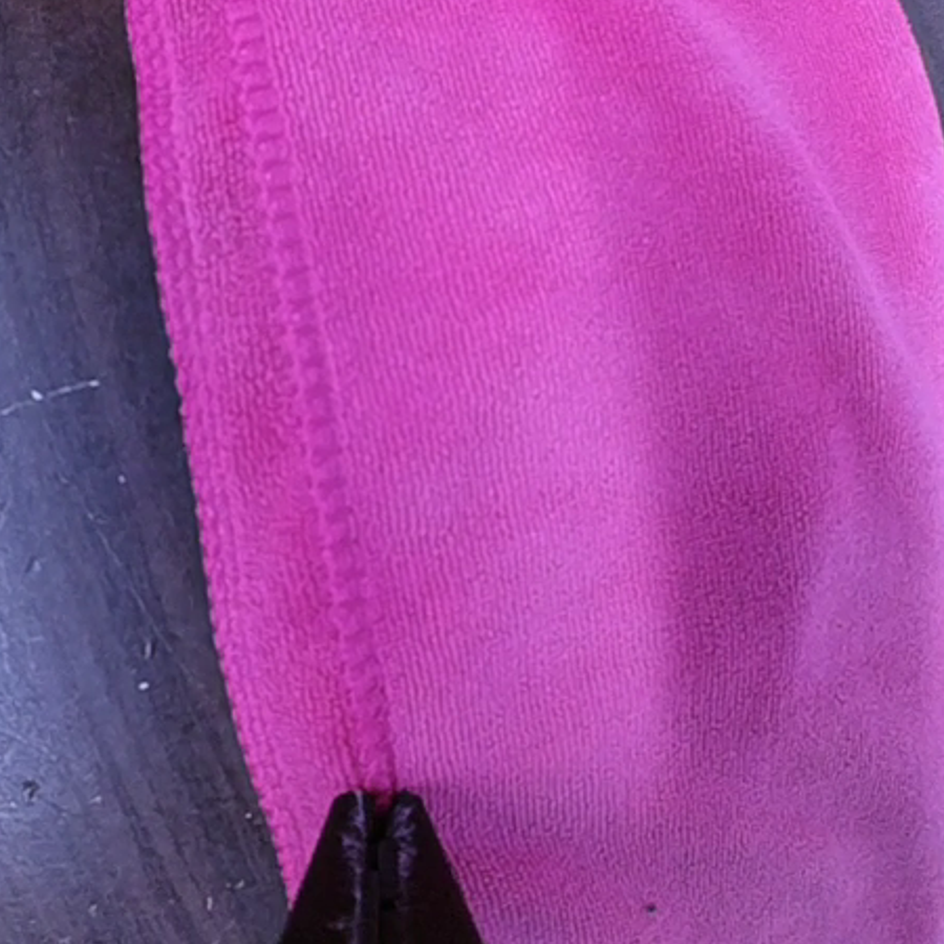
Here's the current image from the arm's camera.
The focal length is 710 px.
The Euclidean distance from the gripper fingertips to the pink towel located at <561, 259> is 8.5 centimeters.
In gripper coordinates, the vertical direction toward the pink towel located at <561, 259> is up.
